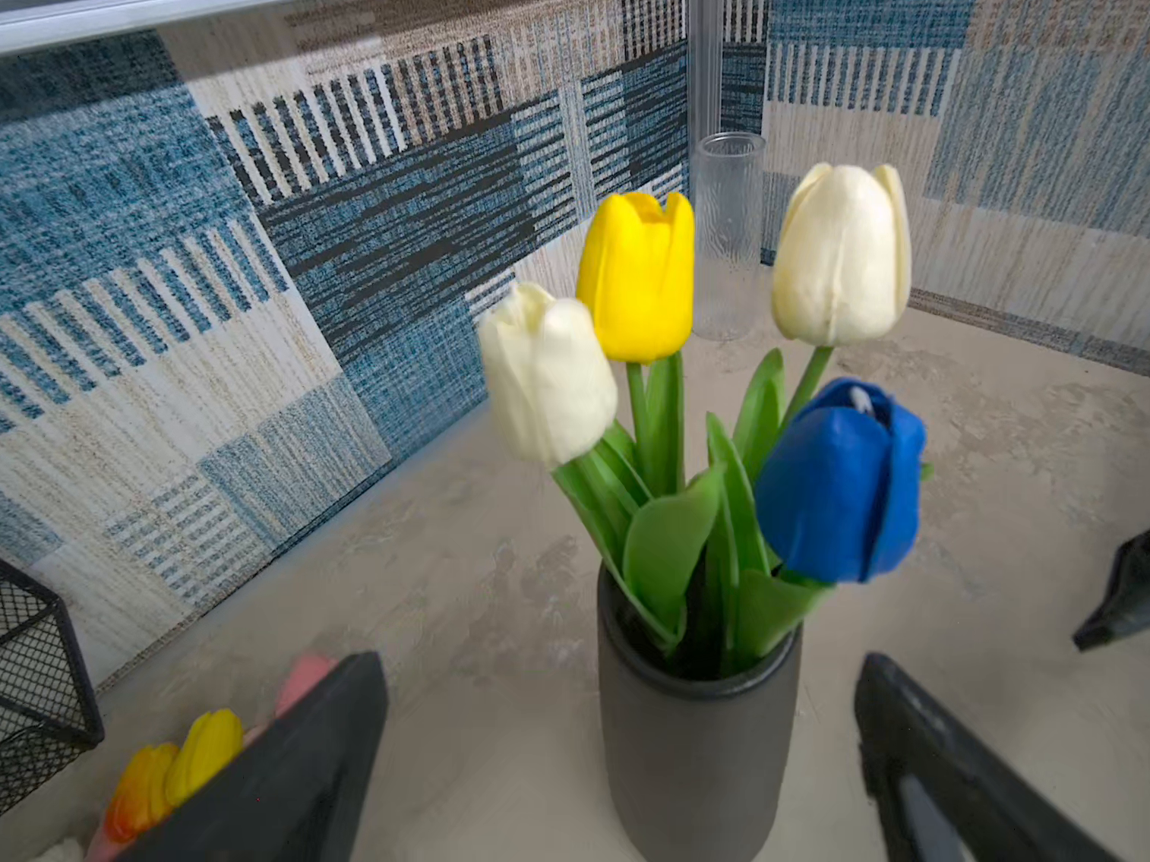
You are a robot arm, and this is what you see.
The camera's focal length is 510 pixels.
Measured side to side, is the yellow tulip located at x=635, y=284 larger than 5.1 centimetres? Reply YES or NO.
NO

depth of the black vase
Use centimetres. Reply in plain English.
About 16.4 centimetres from the camera.

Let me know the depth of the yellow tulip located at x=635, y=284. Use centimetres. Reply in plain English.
Somewhere near 13.5 centimetres.

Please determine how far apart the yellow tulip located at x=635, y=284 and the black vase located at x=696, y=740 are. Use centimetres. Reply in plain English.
About 13.7 centimetres, straight-line.

